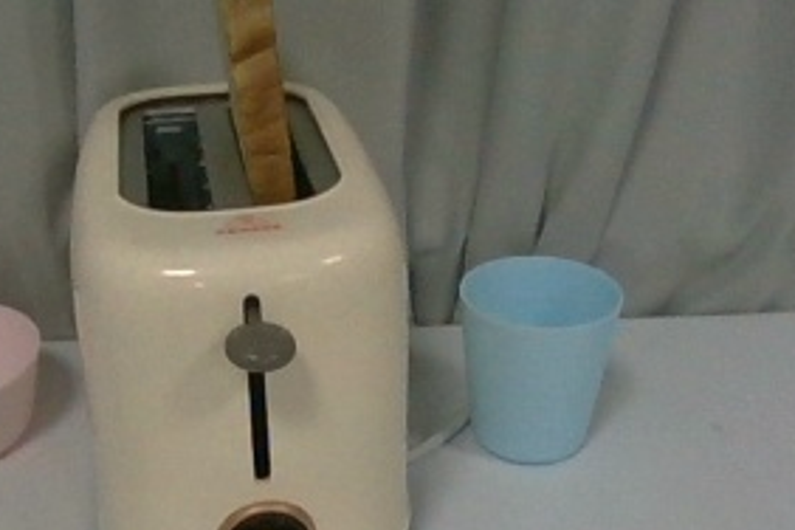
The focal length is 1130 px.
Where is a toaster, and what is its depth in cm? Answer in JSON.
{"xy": [246, 331], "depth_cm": 39.0}
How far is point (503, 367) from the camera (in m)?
0.53
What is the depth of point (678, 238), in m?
0.64
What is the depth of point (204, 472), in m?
0.43
